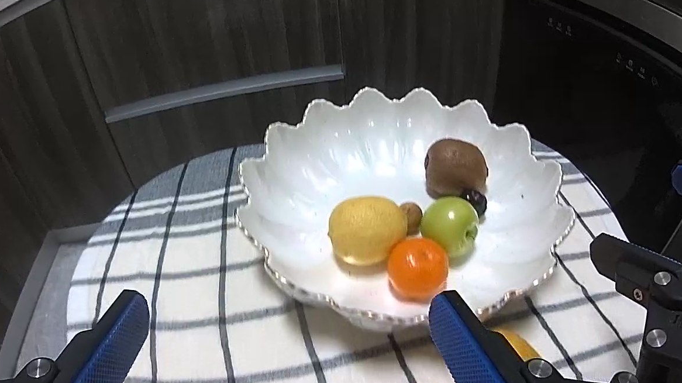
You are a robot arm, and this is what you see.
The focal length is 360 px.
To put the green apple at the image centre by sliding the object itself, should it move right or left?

left

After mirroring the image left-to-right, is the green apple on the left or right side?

left

